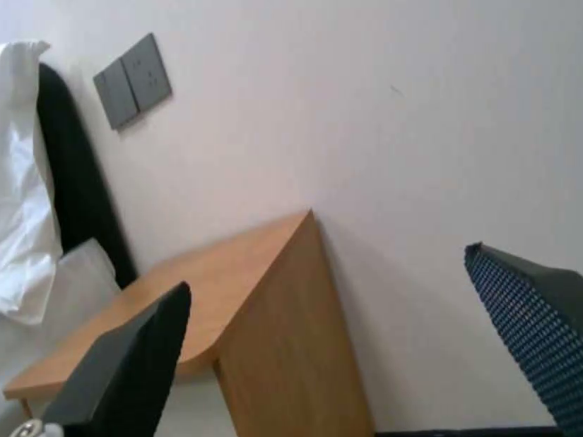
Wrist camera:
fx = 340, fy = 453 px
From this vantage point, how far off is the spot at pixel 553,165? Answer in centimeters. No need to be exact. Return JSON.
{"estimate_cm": 46}
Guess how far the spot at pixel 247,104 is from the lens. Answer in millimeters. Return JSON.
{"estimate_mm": 622}
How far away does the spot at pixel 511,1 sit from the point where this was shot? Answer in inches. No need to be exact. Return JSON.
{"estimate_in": 17}
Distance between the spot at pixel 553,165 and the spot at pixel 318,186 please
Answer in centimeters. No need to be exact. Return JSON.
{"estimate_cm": 35}
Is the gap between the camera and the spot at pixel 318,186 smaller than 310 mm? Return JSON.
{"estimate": false}
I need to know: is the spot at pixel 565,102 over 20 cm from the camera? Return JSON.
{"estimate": true}
